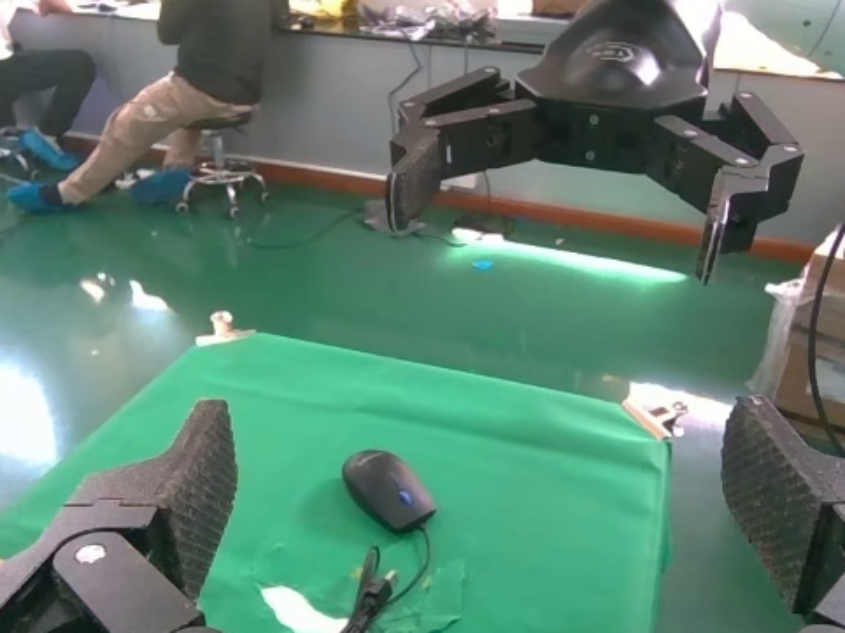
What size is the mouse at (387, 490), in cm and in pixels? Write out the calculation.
Physical span ~ 9.4 cm
Edge pixels: (356, 453), (418, 527)
Span in pixels = sqrt((418 - 356)**2 + (527 - 453)**2) = 97 px
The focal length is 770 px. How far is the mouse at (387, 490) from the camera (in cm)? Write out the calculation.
Depth = focal length * physical span / span in pixels = 770 * 9.4 / 97 = 74.6 cm
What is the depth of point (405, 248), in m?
3.056
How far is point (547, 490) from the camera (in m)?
0.756
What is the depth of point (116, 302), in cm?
265.1
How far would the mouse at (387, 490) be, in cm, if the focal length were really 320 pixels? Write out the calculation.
Depth = focal length * physical span / span in pixels = 320 * 9.4 / 97 = 31.0 cm
